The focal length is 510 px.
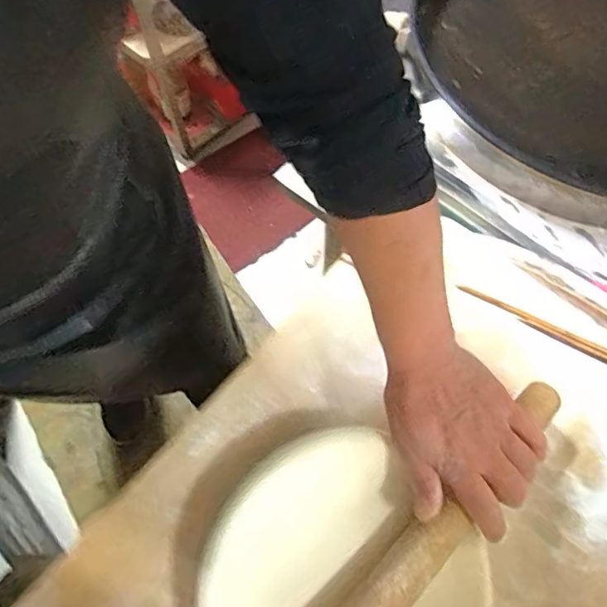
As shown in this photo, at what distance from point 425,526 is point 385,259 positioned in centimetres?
20.8

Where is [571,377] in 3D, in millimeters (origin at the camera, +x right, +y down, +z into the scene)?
(274, 72, 516)

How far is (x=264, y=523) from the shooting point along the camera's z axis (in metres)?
0.460

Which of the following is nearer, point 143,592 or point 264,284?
point 143,592

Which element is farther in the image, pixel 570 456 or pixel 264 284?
pixel 264 284

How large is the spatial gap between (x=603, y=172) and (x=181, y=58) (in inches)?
21.22

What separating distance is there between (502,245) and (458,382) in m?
0.218

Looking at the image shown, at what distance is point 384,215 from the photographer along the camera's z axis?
1.136 feet

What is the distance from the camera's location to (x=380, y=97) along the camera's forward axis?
0.297m

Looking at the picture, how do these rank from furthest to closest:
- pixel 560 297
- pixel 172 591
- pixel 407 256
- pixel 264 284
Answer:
pixel 264 284 → pixel 560 297 → pixel 172 591 → pixel 407 256

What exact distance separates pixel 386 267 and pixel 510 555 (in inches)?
11.29

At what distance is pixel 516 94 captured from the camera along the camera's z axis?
25.66 inches

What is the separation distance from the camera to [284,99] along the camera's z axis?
0.978 feet

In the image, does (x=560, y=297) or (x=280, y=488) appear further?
(x=560, y=297)

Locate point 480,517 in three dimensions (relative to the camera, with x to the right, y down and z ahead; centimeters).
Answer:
(14.0, 16.2, 42.1)

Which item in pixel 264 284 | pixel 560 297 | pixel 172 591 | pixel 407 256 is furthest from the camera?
pixel 264 284

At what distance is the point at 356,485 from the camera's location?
0.464 metres

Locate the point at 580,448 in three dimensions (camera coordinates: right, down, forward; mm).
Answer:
(265, 133, 493)

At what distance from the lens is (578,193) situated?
0.544m

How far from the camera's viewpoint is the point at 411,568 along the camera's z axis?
1.338 ft

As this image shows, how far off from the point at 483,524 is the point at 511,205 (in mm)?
360

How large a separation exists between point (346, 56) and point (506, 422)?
0.315 m

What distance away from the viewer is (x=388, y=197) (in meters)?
0.340
